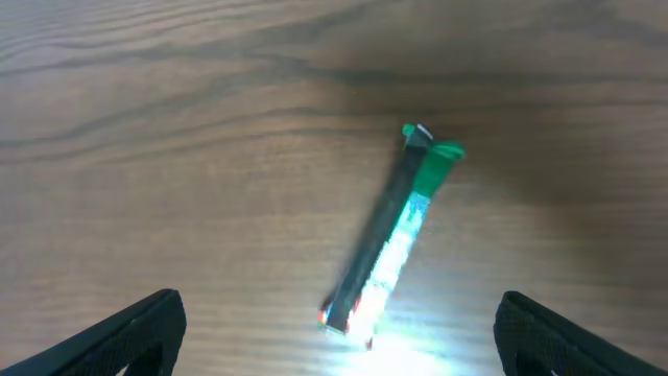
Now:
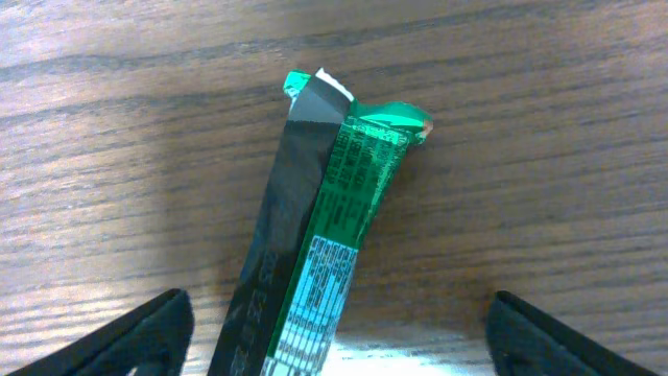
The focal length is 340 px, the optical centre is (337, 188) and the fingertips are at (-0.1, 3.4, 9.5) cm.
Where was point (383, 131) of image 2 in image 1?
[444, 152]
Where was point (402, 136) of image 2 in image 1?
[450, 156]
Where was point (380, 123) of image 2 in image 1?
[443, 149]
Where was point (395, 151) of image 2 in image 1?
[446, 162]
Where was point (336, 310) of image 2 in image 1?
[416, 224]
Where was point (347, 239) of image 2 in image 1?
[424, 195]
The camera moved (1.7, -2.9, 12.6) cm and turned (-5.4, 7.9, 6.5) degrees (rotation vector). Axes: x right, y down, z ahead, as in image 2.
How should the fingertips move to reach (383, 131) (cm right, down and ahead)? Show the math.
Match in image 1: (444, 152)
Lens distortion: small, but the point shifts too little to triangulate reliably
Estimated depth ≈ 8.1 cm
Right of the camera = (x - centre x) * depth / focal length = (383 - 337) * 8.1 / 340 = 1.1 cm
Down from the camera = (y - centre y) * depth / focal length = (131 - 188) * 8.1 / 340 = -1.4 cm
From the fingertips = (right, down, depth) - fingertips = (1.1, -1.4, 8.1) - (-0.1, 3.4, 9.5) = (1.2, -4.8, -1.4) cm
Would the fingertips close on that exact spot? no
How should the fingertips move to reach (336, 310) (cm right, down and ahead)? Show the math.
Match in image 1: (416, 224)
Lens distortion: small
Without the rotation = (416, 224) rotated by (5.4, -7.9, -6.5) degrees = (369, 185)
Disparity in y = 185 - 310 = -125 px
Pixels from centre = 185 - 188 = -3 px
Depth = (focal length * move down - pixels from centre * move ahead) / disparity = (340 * (-2.9) - (-3) * 12.6) / (-125) = (-986 - (-37.8)) / (-125) = -948.2 / (-125) = 7.6 cm
Right of the camera = (x - centre x) * depth / focal length = (336 - 337) * 7.6 / 340 = 0.0 cm
Down from the camera = (y - centre y) * depth / focal length = (310 - 188) * 7.6 / 340 = 2.7 cm
From the fingertips = (right, down, depth) - fingertips = (0.0, 2.7, 7.6) - (-0.1, 3.4, 9.5) = (0.1, -0.7, -1.9) cm
Would the fingertips close on that exact spot? maybe
